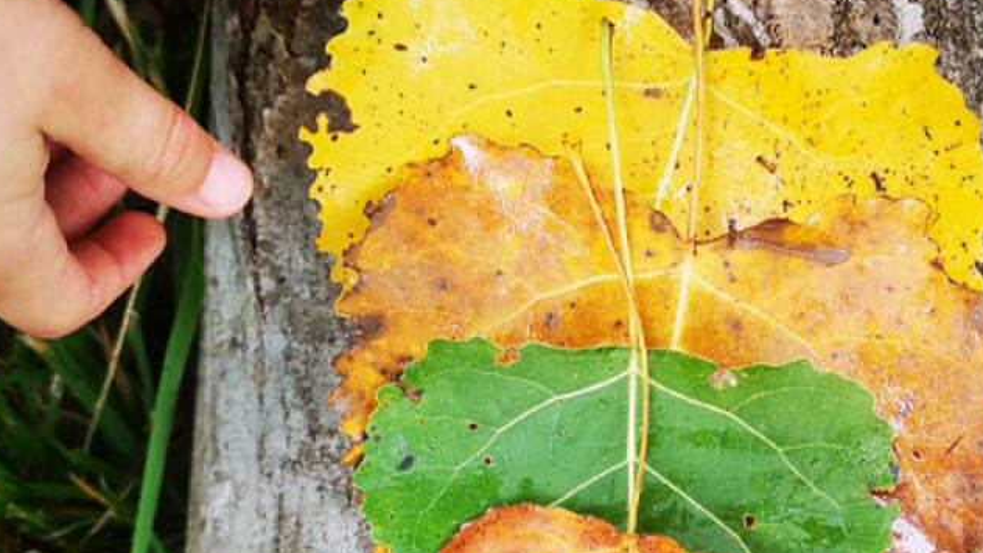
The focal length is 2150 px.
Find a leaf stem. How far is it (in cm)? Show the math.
Position in the image: (630, 299)
Edge pixels: (602, 19), (635, 527)
Apparent span = sqrt((635 - 602)^2 + (527 - 19)^2) = 509 px
Actual span ≈ 8.9 cm
Depth = focal length * actual span / apparent span = 2150 * 8.9 / 509 = 37.6 cm
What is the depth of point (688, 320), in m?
0.386
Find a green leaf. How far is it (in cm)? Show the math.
Position in the image: (697, 474)
Edge pixels: (370, 427), (893, 511)
Apparent span = sqrt((893 - 370)^2 + (511 - 427)^2) = 530 px
Actual span ≈ 9.2 cm
Depth = focal length * actual span / apparent span = 2150 * 9.2 / 530 = 37.3 cm
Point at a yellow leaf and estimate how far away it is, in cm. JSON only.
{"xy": [554, 104], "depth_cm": 39.3}
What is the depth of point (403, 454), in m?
0.378
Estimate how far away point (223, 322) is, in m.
0.437
